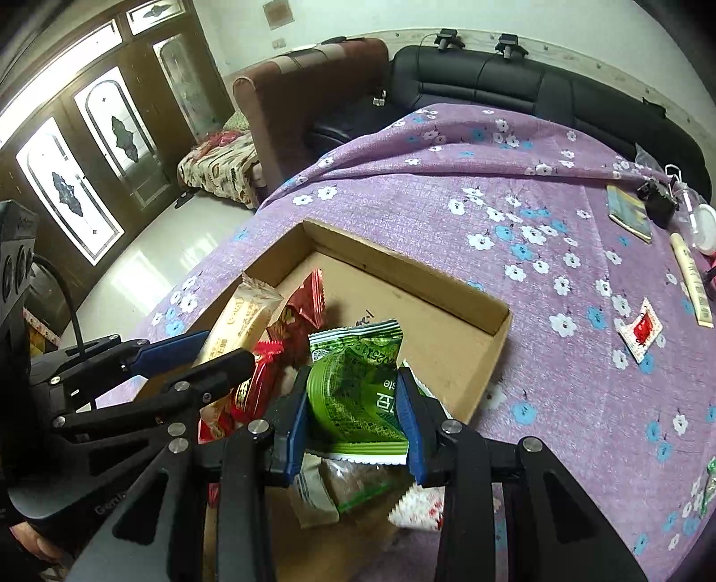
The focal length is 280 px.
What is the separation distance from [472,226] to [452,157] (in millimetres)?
128

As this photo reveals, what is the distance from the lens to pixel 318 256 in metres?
0.271

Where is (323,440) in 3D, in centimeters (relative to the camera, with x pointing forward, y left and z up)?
(9.4, 1.2, -5.1)

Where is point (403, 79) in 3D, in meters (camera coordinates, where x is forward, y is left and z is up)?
(1.086, -0.257, 1.179)

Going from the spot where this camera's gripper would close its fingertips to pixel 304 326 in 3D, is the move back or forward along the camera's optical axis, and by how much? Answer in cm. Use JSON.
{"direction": "forward", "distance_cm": 6.8}

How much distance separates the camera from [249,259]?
0.920ft

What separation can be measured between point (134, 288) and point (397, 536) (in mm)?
2308

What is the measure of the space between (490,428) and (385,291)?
137 mm

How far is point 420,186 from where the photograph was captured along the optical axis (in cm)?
29.8

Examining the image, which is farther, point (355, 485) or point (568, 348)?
point (568, 348)

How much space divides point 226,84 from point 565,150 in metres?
3.207

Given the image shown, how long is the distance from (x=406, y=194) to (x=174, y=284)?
5.705ft

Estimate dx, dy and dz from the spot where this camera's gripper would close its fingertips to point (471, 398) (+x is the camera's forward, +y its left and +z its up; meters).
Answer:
(0.018, -0.069, -0.021)

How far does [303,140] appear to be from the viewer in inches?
45.97

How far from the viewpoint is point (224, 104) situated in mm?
2211

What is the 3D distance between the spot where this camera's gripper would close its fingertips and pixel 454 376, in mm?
88

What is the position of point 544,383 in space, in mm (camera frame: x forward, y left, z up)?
(163, -141, -59)

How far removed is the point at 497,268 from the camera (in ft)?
0.742

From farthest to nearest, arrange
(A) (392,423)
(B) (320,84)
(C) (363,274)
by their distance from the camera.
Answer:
(B) (320,84), (C) (363,274), (A) (392,423)

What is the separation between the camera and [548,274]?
211mm

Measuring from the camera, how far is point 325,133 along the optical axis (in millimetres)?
1090

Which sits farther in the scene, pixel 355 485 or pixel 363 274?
pixel 363 274

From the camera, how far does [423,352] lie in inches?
7.66

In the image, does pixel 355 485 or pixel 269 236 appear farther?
pixel 269 236

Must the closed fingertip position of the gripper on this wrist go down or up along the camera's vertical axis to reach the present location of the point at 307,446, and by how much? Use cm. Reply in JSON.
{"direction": "down", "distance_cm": 1.9}

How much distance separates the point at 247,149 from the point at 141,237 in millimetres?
1571

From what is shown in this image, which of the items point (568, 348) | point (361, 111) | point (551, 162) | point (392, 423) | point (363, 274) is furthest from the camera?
point (361, 111)
